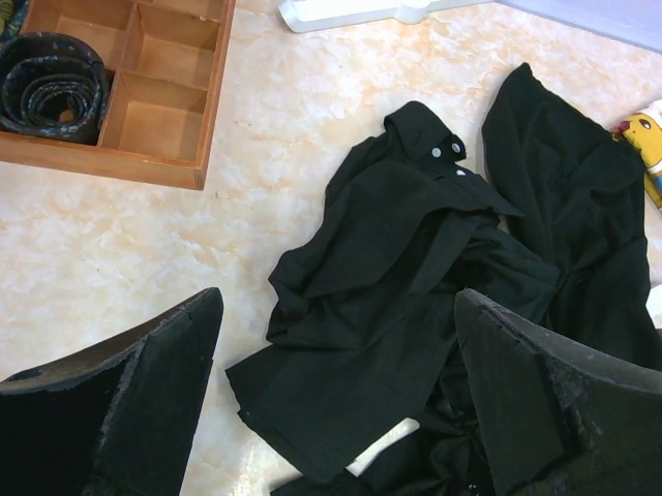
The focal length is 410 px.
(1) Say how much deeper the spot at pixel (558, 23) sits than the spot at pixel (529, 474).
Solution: roughly 53.1 centimeters
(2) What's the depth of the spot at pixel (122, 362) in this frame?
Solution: roughly 8.3 centimeters
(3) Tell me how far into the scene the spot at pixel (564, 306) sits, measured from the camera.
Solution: roughly 42.1 centimeters
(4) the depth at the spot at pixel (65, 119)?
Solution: roughly 38.2 centimeters
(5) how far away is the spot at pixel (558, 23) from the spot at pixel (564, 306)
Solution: roughly 47.1 centimeters
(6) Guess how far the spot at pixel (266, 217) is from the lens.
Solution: roughly 41.9 centimeters
